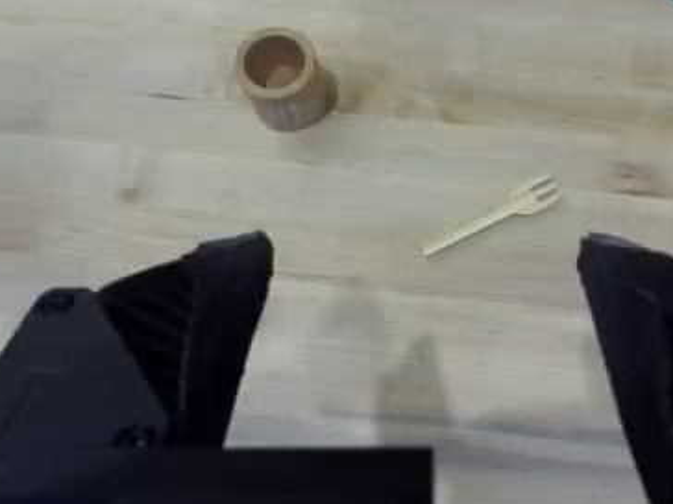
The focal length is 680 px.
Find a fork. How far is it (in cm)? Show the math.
Position in the image: (535, 194)
Opposite edges: (421, 252), (557, 184)
Size in pixels = √((557 − 421)² + (252 − 184)²) = 152 px
True size ≈ 11.4 cm
Distance = focal length × true size ÷ size in pixels = 680 × 11.4 ÷ 152 = 51.0 cm
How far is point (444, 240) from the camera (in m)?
0.492
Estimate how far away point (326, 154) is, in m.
0.518
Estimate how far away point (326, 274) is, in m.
0.489
